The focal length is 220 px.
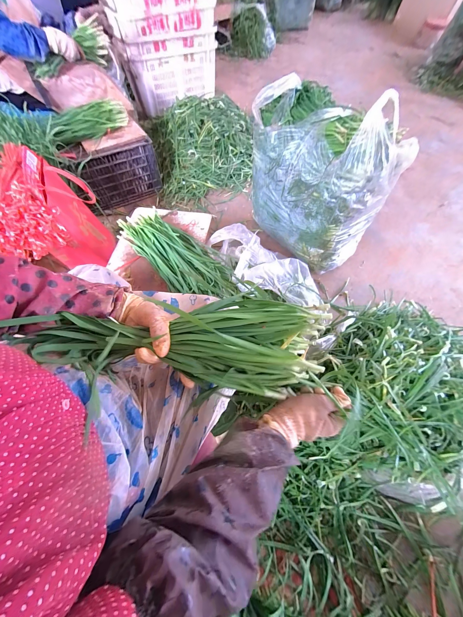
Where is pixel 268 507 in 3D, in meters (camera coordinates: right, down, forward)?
(0.043, 0.231, 0.250)

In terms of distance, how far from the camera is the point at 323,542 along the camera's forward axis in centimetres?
59.8

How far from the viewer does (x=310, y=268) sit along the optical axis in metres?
1.006

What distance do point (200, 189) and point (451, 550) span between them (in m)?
1.695

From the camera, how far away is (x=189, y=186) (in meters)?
1.232

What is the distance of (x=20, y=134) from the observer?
75.1cm

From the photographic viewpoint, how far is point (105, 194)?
43.66 inches

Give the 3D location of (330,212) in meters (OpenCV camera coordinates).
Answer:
(0.343, -0.333, 0.749)

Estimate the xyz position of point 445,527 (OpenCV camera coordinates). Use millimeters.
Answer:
(622, 635, 625)

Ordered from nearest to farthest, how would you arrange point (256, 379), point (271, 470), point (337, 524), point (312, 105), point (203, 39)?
point (271, 470), point (256, 379), point (337, 524), point (312, 105), point (203, 39)

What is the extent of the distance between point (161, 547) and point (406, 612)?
2.733ft

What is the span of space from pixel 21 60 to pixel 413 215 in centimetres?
192.9

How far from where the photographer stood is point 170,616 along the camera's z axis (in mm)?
165

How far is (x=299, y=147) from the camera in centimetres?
71.2

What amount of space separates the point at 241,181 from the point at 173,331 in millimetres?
1264

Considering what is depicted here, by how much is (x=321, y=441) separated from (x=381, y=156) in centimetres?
81.4

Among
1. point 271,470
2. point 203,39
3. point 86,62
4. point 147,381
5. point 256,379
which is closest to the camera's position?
point 271,470

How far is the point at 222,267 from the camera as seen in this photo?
2.323 ft

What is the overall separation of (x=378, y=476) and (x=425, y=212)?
1.307 meters

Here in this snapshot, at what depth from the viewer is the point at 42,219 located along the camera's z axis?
23.68 inches

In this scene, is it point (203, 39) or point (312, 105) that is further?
point (203, 39)

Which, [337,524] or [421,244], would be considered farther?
[421,244]

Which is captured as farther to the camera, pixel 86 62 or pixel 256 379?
pixel 86 62
